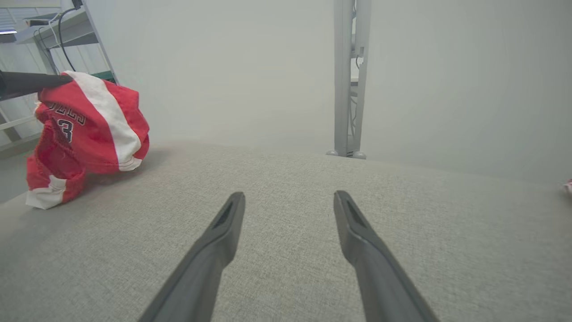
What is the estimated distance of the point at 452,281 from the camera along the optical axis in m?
0.150

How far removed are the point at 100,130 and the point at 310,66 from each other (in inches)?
18.42

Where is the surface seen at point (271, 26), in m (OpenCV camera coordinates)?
(-0.033, -0.388, 0.552)

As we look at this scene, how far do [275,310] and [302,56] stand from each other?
1.883 feet

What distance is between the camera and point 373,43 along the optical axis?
48.1cm

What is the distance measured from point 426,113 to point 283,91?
1.213 ft

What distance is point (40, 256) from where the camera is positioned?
0.220 m

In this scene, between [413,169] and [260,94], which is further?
[260,94]

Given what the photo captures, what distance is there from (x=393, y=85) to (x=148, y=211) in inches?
21.30

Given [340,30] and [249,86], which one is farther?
[249,86]

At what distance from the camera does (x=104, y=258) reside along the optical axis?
0.205m

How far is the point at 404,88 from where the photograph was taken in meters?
0.495

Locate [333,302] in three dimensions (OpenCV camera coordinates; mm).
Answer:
(32, 82, 147)

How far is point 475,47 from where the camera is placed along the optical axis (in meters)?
0.401

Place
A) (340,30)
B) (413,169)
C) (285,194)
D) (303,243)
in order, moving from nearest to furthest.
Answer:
(303,243) < (285,194) < (413,169) < (340,30)

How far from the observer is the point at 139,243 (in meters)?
0.216

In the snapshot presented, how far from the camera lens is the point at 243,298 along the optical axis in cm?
15.7

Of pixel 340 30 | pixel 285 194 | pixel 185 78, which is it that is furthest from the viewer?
pixel 185 78

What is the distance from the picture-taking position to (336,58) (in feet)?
1.723

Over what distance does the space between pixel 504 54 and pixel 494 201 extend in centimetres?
35.6

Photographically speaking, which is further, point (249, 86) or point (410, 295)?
point (249, 86)

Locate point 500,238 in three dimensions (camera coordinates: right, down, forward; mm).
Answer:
(180, 50, 177)

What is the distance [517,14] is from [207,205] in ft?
1.949
